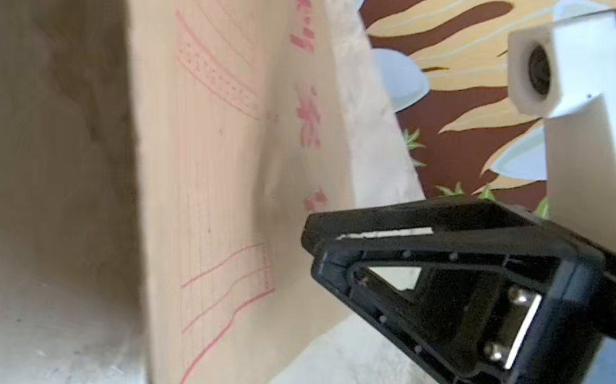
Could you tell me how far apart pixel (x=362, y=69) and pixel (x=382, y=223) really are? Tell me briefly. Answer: Taking depth into account, pixel (x=362, y=69) and pixel (x=382, y=223) are 22 centimetres apart.
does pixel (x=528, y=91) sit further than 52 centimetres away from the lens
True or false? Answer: false
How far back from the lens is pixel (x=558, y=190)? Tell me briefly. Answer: Pixel (x=558, y=190) lies at roughly 23 centimetres from the camera.
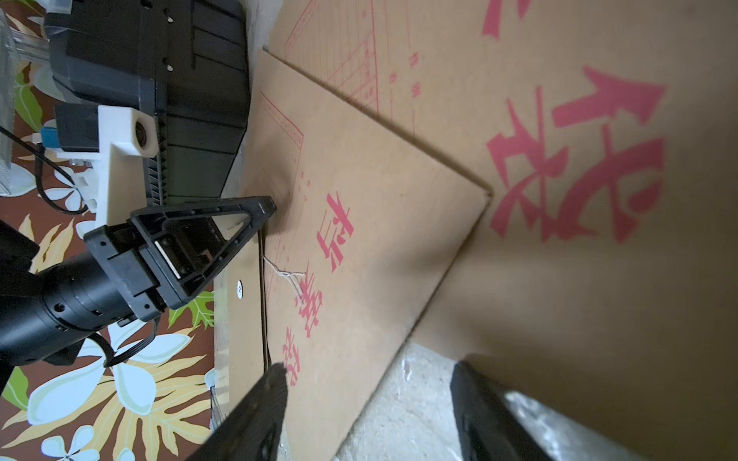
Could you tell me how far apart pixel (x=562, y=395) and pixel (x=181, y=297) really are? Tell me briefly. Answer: Taking depth into account, pixel (x=562, y=395) and pixel (x=181, y=297) are 21 centimetres apart.
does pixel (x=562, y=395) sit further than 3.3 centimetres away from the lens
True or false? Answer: true
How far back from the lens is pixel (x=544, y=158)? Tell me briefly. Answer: Pixel (x=544, y=158) lies at roughly 7 centimetres from the camera.
